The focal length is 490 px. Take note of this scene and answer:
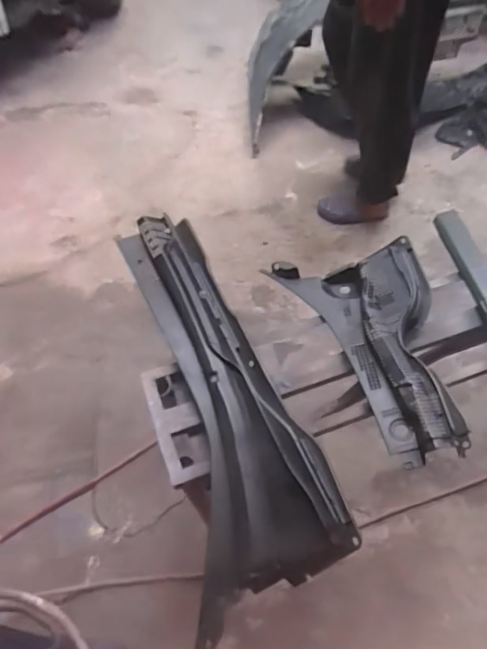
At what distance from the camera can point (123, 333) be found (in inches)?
68.93

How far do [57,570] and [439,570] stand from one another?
39.08 inches

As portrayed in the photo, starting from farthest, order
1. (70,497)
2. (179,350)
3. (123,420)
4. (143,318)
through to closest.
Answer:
(143,318) → (123,420) → (70,497) → (179,350)

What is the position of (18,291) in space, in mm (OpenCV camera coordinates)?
(-710, -85, 1836)

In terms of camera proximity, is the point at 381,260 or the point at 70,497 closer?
the point at 381,260

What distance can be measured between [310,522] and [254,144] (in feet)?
4.908

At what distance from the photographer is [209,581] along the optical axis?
0.872m

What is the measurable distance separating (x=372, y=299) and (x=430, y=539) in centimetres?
69.7

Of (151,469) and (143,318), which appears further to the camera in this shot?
(143,318)

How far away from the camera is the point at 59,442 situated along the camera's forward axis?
1.513 meters

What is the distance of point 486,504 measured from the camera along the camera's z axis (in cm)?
123.4

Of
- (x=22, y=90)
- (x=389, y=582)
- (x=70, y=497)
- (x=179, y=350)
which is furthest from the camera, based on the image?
(x=22, y=90)

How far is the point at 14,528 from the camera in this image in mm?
1349

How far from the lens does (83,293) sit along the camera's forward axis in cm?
180.9

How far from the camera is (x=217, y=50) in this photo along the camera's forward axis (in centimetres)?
230.9

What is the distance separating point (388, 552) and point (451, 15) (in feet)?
5.547

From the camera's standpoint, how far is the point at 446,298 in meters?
1.692

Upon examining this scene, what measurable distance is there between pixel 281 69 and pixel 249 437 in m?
1.771

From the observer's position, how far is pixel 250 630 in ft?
3.824

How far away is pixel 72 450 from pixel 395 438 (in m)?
0.980

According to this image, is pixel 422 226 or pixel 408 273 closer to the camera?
pixel 408 273

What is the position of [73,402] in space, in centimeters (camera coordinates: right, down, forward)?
(-49.5, 25.2, 160.6)

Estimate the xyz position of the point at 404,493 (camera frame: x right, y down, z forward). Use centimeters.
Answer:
(45.5, 47.9, 128.9)
